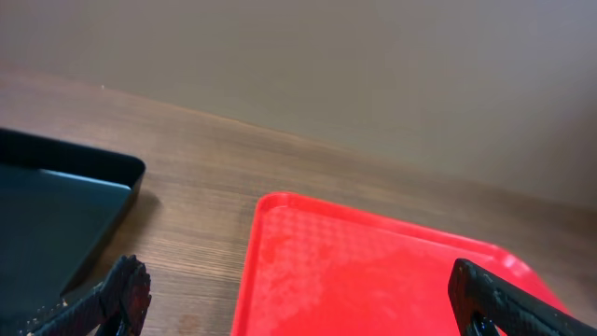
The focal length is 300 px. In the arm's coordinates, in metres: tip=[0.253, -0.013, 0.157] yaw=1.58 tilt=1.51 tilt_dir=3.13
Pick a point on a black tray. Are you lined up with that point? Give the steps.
Black tray: pixel (69, 183)
Spot straight below the gripper: below the picture
Error right in the picture ≈ -0.208 m
Error up in the picture ≈ 0.209 m
Picture right, in the arm's axes = (cos(yaw), sin(yaw)) = (cos(1.58), sin(1.58)) = (-0.009, 1.000)
Picture up, in the arm's axes = (-sin(yaw), cos(yaw)) = (-1.000, -0.009)
Move = error right × picture right + error up × picture up = -0.208 × (-0.009, 1.000) + 0.209 × (-1.000, -0.009) = (-0.207, -0.210) m
Goal = tip + move = (0.253, -0.013) + (-0.207, -0.210) = (0.046, -0.223) m
Length of the move = √((-0.207)² + (-0.210)²) = 0.295 m
Lined up (within 0.02 m)? 0.295 ≥ 0.02, so no
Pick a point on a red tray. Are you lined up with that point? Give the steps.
Red tray: pixel (349, 267)
Spot straight below the gripper: below the picture
Error right in the picture ≈ 0.115 m
Error up in the picture ≈ 0.181 m
Picture right, in the arm's axes = (cos(yaw), sin(yaw)) = (cos(1.58), sin(1.58)) = (-0.009, 1.000)
Picture up, in the arm's axes = (-sin(yaw), cos(yaw)) = (-1.000, -0.009)
Move = error right × picture right + error up × picture up = 0.115 × (-0.009, 1.000) + 0.181 × (-1.000, -0.009) = (-0.182, 0.113) m
Goal = tip + move = (0.253, -0.013) + (-0.182, 0.113) = (0.071, 0.100) m
Length of the move = √((-0.182)² + 0.113²) = 0.214 m
Lined up (within 0.02 m)? 0.214 ≥ 0.02, so no
